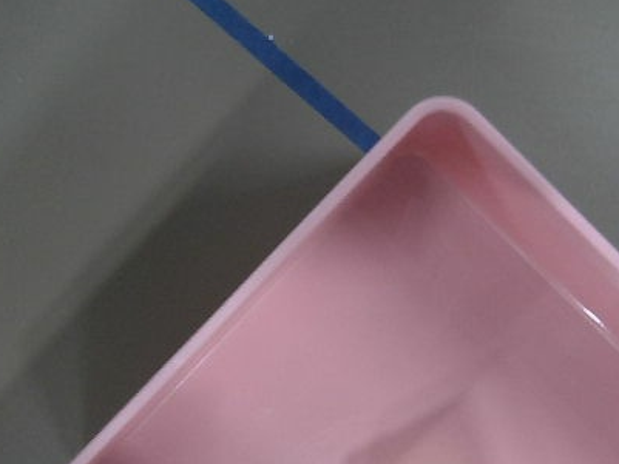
Query: Could you check which is nearer to the camera, point (229, 307) or point (616, 77)?
Result: It looks like point (229, 307) is nearer.
Query: Distance, point (357, 400) to point (457, 80)?
Result: Close to 15.2 cm.
Query: How far into the scene is point (531, 104), counting from the camera?
Result: Close to 31.6 cm.
Query: Check whether the distance from the camera to point (357, 400) exceeds 80 cm. True or false?
Result: false
